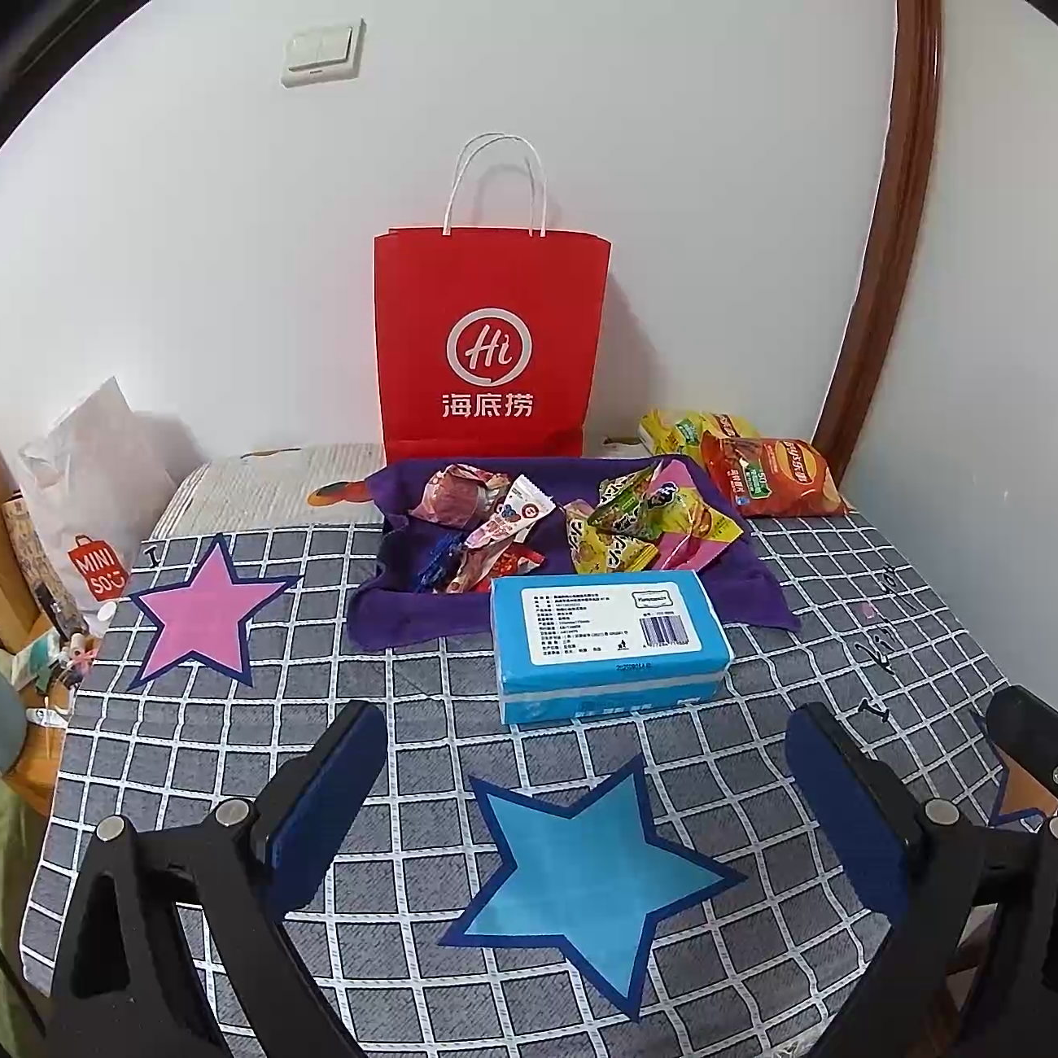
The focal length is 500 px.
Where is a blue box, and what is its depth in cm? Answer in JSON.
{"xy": [592, 644], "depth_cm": 31.7}
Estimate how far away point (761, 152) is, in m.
0.46
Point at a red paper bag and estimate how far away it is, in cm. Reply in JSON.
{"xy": [488, 317], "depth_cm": 43.4}
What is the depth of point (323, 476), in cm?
52.4
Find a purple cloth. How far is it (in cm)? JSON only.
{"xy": [384, 615], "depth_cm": 35.3}
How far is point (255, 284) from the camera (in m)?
0.42
